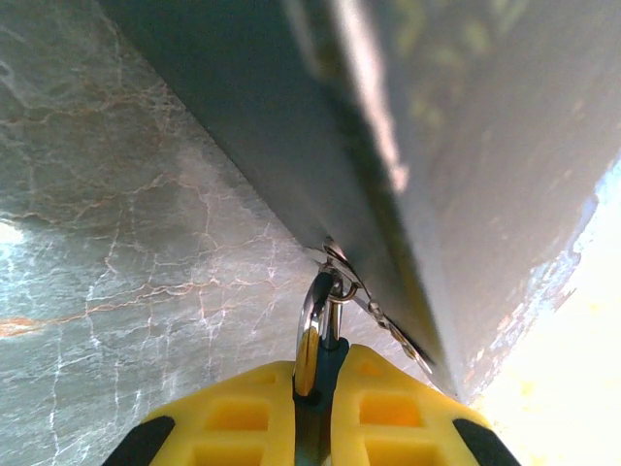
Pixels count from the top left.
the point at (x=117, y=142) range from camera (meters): 0.084
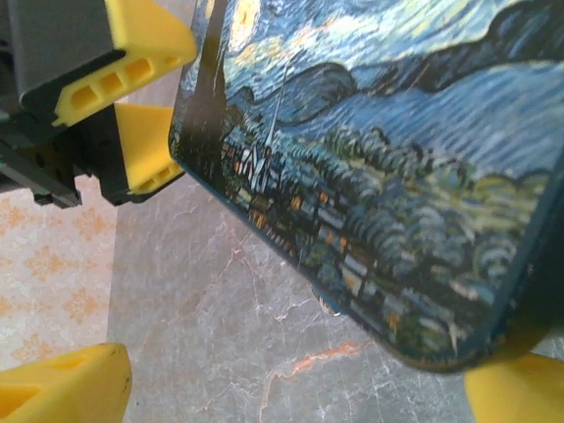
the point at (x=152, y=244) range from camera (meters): 0.459
